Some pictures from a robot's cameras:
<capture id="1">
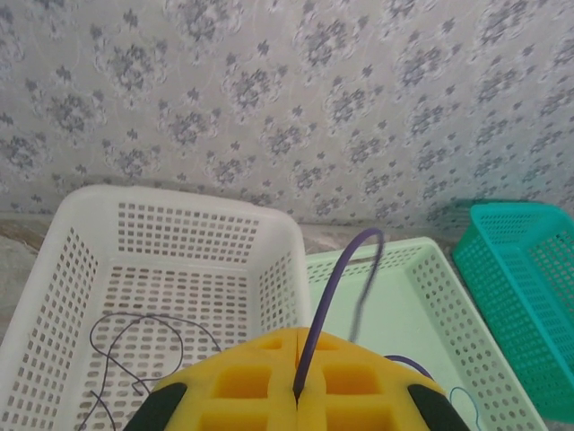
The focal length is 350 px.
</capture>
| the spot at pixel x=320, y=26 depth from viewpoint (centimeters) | 33 |
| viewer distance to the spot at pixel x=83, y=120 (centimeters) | 36 |
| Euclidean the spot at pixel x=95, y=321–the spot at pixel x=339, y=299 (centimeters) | 32 |
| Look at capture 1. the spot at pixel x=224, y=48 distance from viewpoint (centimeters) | 33 |
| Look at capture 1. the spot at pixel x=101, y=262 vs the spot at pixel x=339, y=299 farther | spot at pixel x=339, y=299 |
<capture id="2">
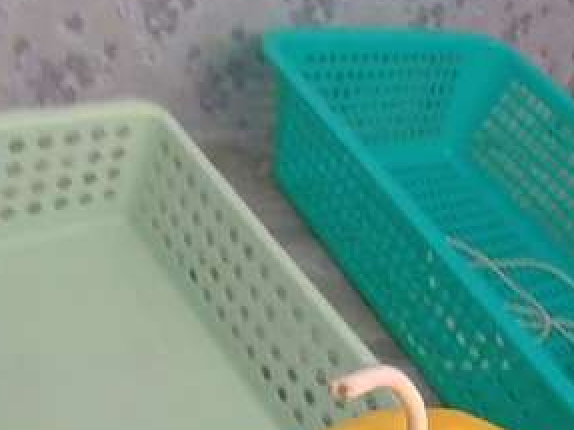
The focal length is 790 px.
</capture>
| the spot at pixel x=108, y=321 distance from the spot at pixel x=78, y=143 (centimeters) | 10 |
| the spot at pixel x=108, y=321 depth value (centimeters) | 44 |
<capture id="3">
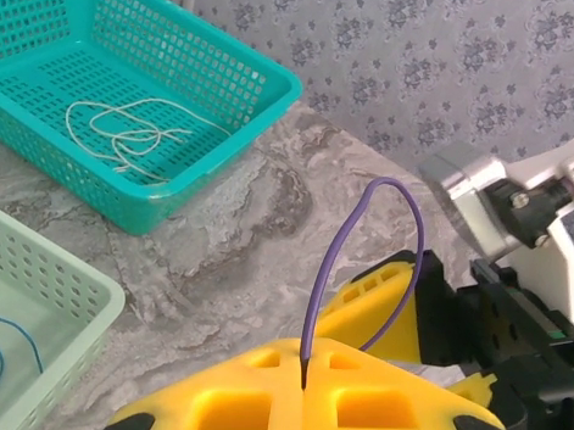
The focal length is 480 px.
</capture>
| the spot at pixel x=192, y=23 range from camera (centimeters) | 55 |
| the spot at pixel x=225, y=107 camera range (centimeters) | 58 |
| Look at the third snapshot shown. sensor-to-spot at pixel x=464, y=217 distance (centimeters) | 18 |
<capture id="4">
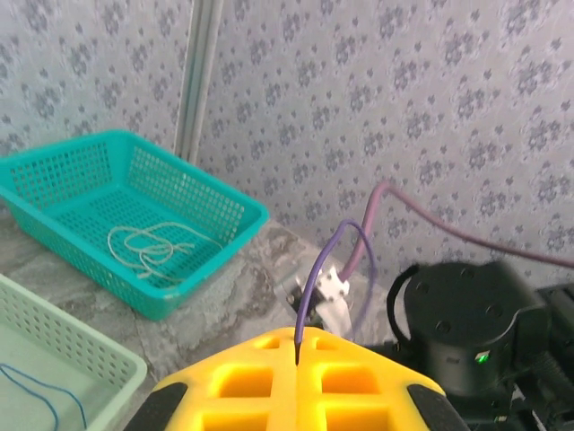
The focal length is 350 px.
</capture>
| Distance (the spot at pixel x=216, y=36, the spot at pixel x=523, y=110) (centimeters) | 59 |
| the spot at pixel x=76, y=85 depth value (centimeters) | 57 |
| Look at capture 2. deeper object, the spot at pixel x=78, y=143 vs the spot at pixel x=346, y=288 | spot at pixel x=346, y=288 |
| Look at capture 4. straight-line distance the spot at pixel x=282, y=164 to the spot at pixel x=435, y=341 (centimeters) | 63 |
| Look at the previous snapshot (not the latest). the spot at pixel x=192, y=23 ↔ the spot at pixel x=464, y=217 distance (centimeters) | 47 |
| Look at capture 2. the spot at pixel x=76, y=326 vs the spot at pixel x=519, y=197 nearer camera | spot at pixel x=76, y=326 |
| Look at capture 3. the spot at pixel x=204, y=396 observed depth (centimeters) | 7 |
